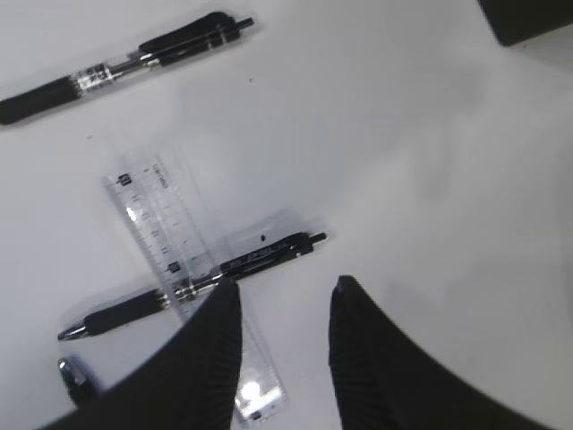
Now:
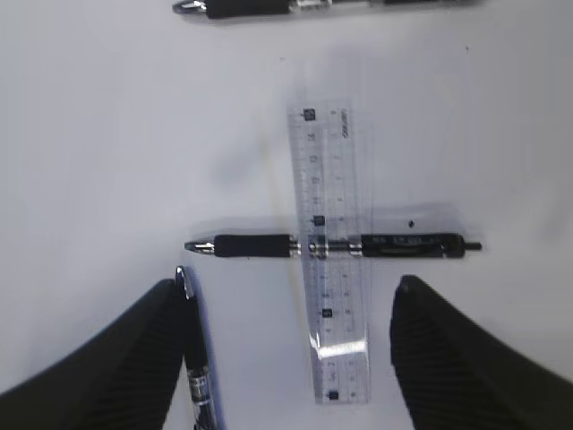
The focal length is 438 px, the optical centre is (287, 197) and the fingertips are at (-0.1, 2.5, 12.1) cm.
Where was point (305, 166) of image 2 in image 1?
[140, 224]
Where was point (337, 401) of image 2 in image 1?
[261, 418]
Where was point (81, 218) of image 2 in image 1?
out of view
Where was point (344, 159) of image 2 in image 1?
[173, 206]
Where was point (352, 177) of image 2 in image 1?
[187, 219]
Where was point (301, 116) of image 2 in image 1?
[118, 184]
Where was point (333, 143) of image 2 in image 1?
[158, 196]
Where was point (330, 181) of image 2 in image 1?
[169, 229]
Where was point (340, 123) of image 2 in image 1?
[156, 177]
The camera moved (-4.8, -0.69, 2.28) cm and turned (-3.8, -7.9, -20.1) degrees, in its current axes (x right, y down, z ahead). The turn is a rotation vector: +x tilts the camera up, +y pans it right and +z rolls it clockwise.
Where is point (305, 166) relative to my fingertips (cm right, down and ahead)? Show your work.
Match in image 1: (140, 224)
Lens distortion: small
Corrected for the turn = (140, 224) rotated by (3.8, 7.9, 20.1) degrees = (208, 155)
Shift in x = 208 - 305 = -97 px
Pixels from centre = 208 - 287 = -79 px
Depth = (focal length * move right - pixels from centre * move ahead) / shift = (438 * (-4.8) - (-79) * 2.28) / (-97) = (-2102.4 - (-180.12)) / (-97) = -1922.28 / (-97) = 19.8 cm
Right of the camera = (x - centre x) * depth / focal length = (305 - 287) * 19.8 / 438 = 0.8 cm
Down from the camera = (y - centre y) * depth / focal length = (166 - 197) * 19.8 / 438 = -1.4 cm
From the fingertips = (right, down, depth) - fingertips = (0.8, -1.4, 19.8) - (-0.1, 2.5, 12.1) = (0.9, -3.9, 7.7) cm
Between the fingers? no
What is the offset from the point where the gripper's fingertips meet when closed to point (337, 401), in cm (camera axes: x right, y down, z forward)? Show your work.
Match in image 1: (261, 418)
Lens distortion: small
Corrected for the turn = (261, 418) rotated by (3.8, 7.9, 20.1) degrees = (253, 370)
Shift in x = 253 - 337 = -84 px
Pixels from centre = 253 - 287 = -34 px
Depth = (focal length * move right - pixels from centre * move ahead) / shift = (438 * (-4.8) - (-34) * 2.28) / (-84) = (-2102.4 - (-77.52)) / (-84) = -2024.88 / (-84) = 24.1 cm
Right of the camera = (x - centre x) * depth / focal length = (337 - 287) * 24.1 / 438 = 2.8 cm
Down from the camera = (y - centre y) * depth / focal length = (401 - 197) * 24.1 / 438 = 11.2 cm
From the fingertips = (right, down, depth) - fingertips = (2.8, 11.2, 24.1) - (-0.1, 2.5, 12.1) = (2.9, 8.7, 12.0) cm
Between the fingers? no
